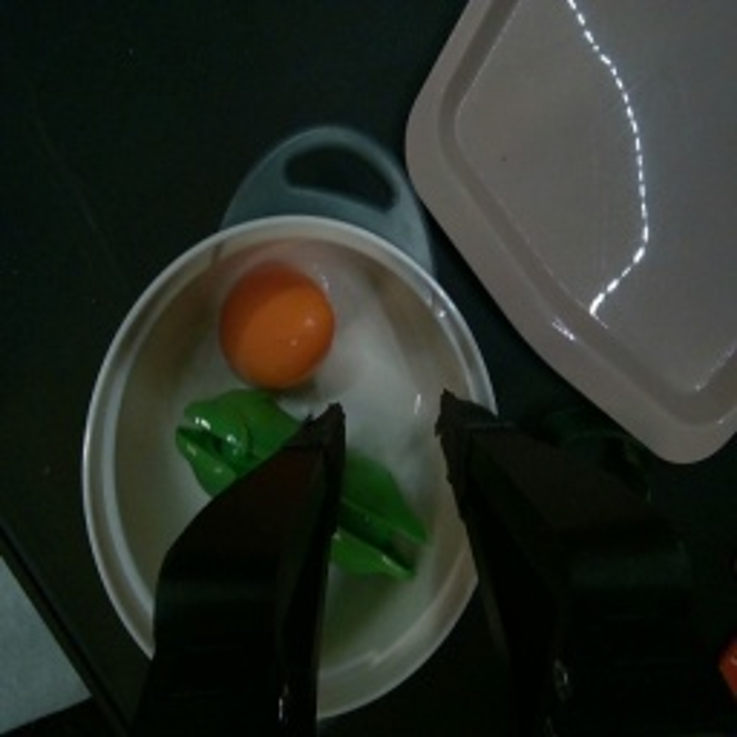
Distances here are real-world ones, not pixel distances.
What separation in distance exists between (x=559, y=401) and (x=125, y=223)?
0.18 metres

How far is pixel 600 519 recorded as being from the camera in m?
0.08

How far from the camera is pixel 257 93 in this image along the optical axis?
16.4 cm

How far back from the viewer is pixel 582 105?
156mm

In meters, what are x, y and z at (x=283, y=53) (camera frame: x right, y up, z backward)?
(-0.031, 0.084, -0.161)

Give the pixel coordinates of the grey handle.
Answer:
(335,177)

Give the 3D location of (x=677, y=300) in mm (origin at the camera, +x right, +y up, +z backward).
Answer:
(113, 18, -165)

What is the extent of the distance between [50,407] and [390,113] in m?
0.17

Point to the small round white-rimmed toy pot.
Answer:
(159, 508)

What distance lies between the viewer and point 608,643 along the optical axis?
69 mm

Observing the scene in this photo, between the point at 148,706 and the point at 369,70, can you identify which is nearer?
the point at 148,706

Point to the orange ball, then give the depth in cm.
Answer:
(277, 326), 14.9 cm

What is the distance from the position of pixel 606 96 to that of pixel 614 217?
3.1 cm

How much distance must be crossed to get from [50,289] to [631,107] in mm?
227

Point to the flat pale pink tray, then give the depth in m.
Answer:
[591, 205], 0.162 m

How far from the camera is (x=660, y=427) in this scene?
163 mm

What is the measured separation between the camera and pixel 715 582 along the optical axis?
18.3 cm

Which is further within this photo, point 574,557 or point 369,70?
point 369,70

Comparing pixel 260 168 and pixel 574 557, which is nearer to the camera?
pixel 574 557

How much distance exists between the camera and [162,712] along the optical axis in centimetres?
6.5

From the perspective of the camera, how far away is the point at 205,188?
6.73 inches
